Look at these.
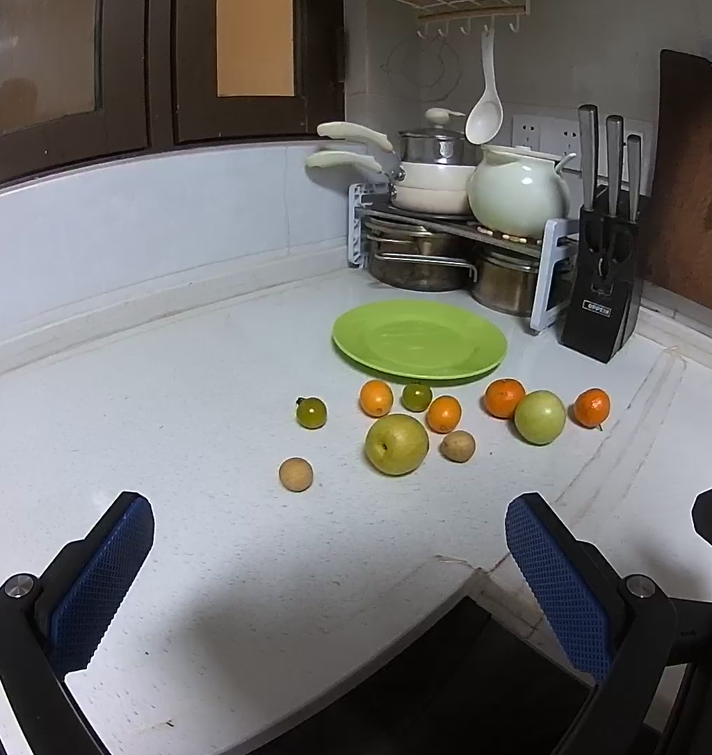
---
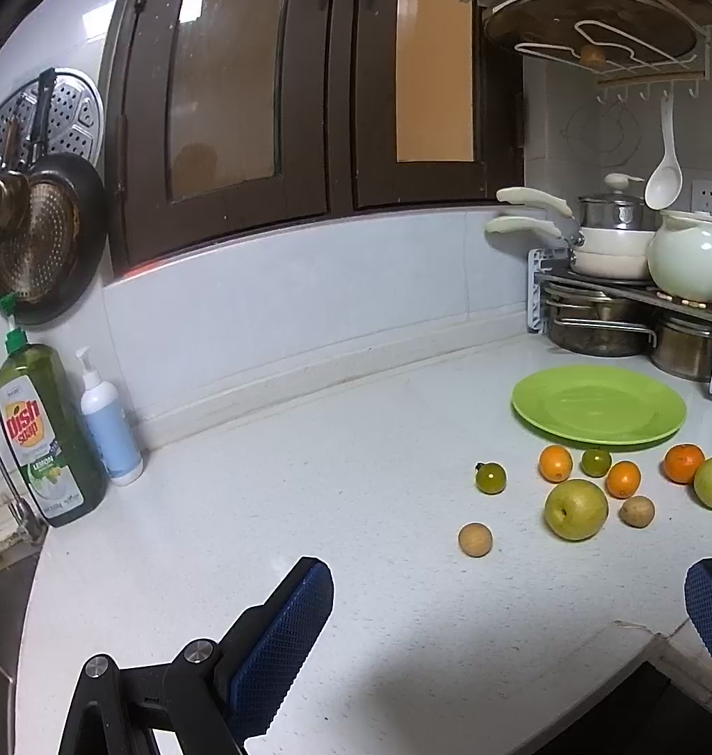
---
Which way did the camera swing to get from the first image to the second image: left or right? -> left
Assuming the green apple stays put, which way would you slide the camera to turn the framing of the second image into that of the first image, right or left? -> right
